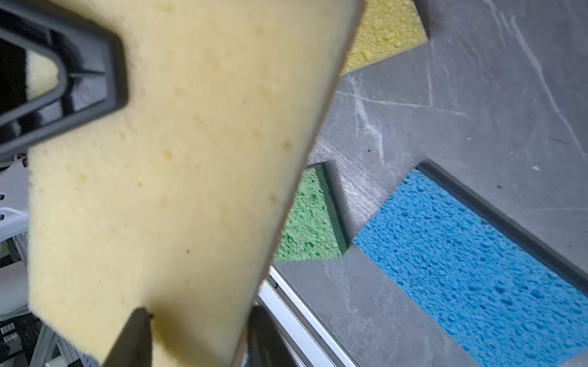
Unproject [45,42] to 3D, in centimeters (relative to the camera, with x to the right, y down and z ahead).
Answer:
(-5.6, -2.9, 6.8)

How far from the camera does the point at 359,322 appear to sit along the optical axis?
35.0cm

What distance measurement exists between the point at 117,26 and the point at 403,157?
258mm

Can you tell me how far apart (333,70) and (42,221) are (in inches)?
3.52

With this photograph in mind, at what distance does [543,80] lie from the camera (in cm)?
25.2

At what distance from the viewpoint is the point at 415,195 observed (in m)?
0.289

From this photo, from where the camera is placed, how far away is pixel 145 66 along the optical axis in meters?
0.073

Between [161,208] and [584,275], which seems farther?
[584,275]

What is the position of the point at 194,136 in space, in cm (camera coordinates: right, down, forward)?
(-2.2, -1.0, 7.7)

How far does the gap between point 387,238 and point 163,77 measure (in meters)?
0.256

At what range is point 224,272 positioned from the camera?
0.288ft

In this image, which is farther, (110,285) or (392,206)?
(392,206)

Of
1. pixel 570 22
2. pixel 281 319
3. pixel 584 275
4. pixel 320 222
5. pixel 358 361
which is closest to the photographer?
pixel 570 22

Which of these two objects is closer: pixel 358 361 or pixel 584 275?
pixel 584 275

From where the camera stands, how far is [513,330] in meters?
0.281

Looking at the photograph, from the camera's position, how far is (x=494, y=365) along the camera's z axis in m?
0.291

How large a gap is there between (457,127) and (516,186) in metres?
0.046

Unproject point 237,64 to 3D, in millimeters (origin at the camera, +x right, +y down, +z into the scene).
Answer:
(-11, -23, 71)

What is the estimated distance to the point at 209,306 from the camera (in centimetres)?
9.2

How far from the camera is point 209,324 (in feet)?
0.309

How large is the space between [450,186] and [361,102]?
3.20 inches

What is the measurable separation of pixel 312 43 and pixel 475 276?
25.2cm

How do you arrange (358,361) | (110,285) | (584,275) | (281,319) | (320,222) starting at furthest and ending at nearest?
(281,319) → (358,361) → (320,222) → (584,275) → (110,285)
